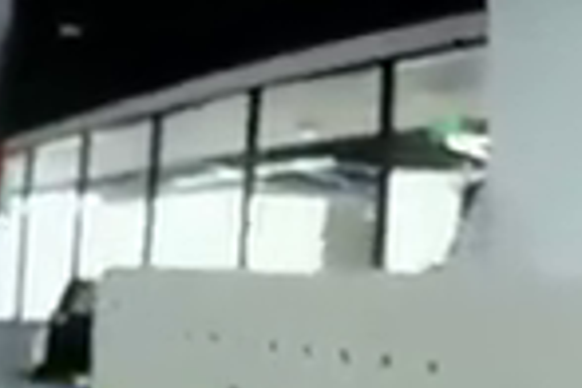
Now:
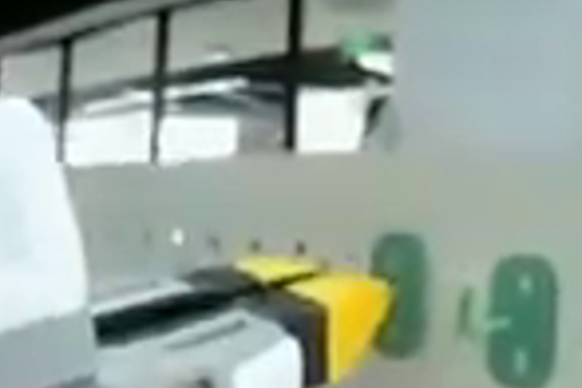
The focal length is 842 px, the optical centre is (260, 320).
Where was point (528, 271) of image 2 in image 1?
out of view
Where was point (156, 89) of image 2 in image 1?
[246, 166]
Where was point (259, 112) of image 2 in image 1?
[350, 192]
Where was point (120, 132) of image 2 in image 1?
[211, 211]
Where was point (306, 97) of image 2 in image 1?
[399, 177]
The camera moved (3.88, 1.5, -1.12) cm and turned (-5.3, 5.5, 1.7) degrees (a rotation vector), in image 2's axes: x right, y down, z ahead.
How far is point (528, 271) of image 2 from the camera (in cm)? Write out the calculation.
Same point in image 1: out of view, so can't triangulate
Depth by eye ≈ 26.8 cm
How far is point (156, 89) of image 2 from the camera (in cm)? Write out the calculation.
Same point in image 1: (246, 166)
Lens distortion: too large to triangulate
Depth by eye ≈ 484.7 cm
